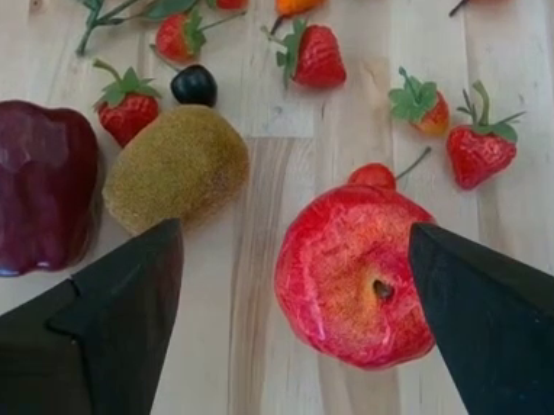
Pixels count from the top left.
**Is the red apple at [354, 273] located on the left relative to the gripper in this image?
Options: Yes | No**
No

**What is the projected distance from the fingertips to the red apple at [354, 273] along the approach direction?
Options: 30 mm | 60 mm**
60 mm

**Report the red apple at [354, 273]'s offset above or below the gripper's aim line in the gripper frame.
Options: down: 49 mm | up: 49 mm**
down: 49 mm

